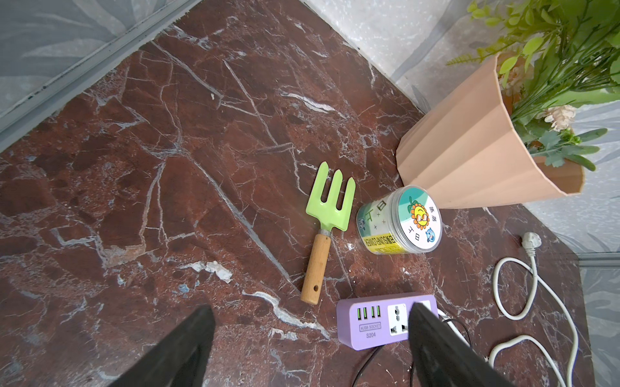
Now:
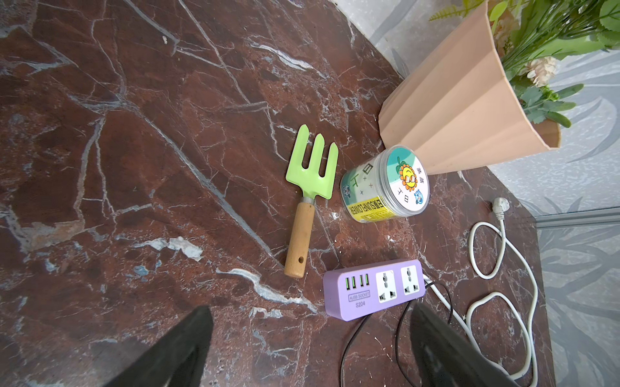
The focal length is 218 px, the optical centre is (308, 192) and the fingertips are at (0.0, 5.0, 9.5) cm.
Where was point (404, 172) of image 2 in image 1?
[416, 211]
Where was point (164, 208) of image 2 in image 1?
[204, 236]
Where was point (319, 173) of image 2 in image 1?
[336, 206]
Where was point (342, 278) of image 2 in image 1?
[354, 308]
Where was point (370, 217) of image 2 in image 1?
[383, 250]
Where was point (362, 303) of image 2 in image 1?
[373, 334]
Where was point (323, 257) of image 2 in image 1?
[338, 285]
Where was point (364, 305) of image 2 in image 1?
[374, 336]
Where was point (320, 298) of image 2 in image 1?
[333, 325]
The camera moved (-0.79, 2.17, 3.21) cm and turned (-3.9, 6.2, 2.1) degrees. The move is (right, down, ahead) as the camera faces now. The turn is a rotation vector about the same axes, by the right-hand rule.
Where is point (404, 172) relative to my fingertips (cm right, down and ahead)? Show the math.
Match in image 1: (416, 211)
Lens distortion: small, but non-square pixels can throw off triangulation
Depth ≈ 26.4 cm
Right of the camera = (x - centre x) × depth / focal length = (404 - 308) × 26.4 / 218 = 11.6 cm
Down from the camera = (y - centre y) × depth / focal length = (172 - 192) × 26.4 / 218 = -2.4 cm
Offset = (right, down, depth) - fingertips = (11.6, -2.4, 26.4) - (0.0, 5.0, 9.5) = (11.6, -7.4, 16.9) cm
Is that point where the fingertips would close? no
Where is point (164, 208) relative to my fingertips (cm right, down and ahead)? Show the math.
Match in image 1: (204, 236)
Lens distortion: small, but non-square pixels can throw off triangulation
Depth ≈ 20.7 cm
Right of the camera = (x - centre x) × depth / focal length = (164 - 308) × 20.7 / 218 = -13.7 cm
Down from the camera = (y - centre y) × depth / focal length = (208 - 192) × 20.7 / 218 = 1.5 cm
Offset = (right, down, depth) - fingertips = (-13.7, 1.5, 20.7) - (0.0, 5.0, 9.5) = (-13.7, -3.5, 11.2) cm
Is that point where the fingertips would close? no
